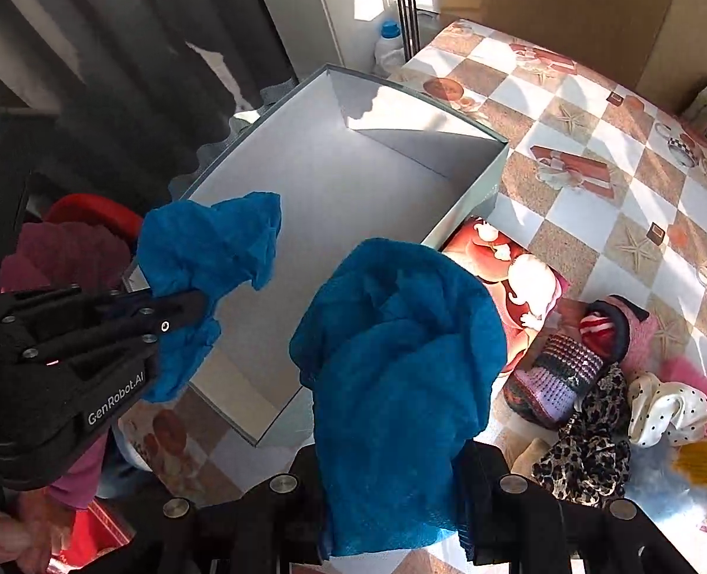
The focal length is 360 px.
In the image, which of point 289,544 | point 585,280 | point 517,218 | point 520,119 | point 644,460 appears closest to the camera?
point 289,544

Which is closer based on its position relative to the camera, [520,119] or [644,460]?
[644,460]

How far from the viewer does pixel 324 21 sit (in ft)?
2.692

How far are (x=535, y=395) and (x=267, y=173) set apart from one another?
32.3 cm

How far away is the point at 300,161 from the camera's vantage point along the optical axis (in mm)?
388

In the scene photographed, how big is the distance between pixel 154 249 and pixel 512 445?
0.291 meters

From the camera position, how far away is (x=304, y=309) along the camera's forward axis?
1.107 feet

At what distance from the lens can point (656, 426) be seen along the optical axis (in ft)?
0.561

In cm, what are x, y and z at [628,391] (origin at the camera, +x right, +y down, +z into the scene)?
(20.4, 7.5, 20.7)

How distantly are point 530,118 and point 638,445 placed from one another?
363 mm

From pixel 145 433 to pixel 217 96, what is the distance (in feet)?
3.579

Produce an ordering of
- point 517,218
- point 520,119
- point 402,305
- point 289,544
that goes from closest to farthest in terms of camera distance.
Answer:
1. point 289,544
2. point 402,305
3. point 517,218
4. point 520,119

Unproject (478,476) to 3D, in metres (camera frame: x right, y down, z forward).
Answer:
(0.030, 0.047, 0.077)

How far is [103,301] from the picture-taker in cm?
15.3

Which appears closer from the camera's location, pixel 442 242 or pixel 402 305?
pixel 402 305

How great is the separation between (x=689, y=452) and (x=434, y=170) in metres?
0.360

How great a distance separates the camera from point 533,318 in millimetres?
227

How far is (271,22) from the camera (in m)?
0.948

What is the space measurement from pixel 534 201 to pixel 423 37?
81.0 cm

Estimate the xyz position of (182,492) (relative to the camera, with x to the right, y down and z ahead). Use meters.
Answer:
(-0.181, 0.199, 0.295)

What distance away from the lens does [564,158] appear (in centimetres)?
33.4

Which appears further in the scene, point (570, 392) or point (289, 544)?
point (570, 392)

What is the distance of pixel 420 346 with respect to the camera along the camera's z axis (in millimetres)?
98
